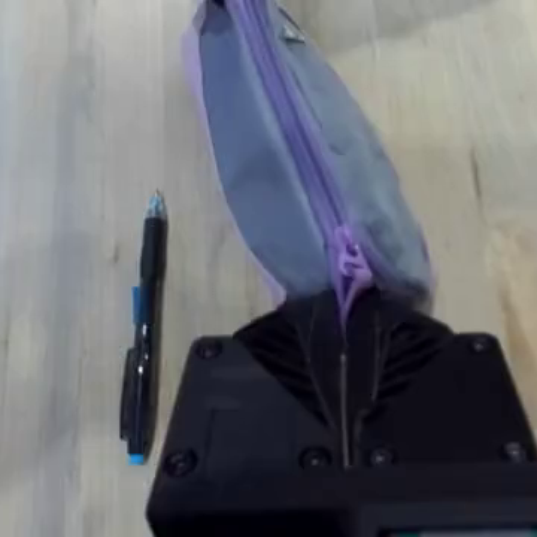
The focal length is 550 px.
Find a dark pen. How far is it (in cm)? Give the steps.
Position in the image: (140, 381)
Opposite edges: (134, 463), (153, 196)
Apparent span = sqrt((153 - 134)**2 + (463 - 196)**2) = 268 px
Actual span ~ 14.7 cm
Depth = focal length * actual span / apparent span = 550 * 14.7 / 268 = 30.2 cm
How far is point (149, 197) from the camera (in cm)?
32.5
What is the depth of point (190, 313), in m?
0.303
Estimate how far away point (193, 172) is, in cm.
32.7
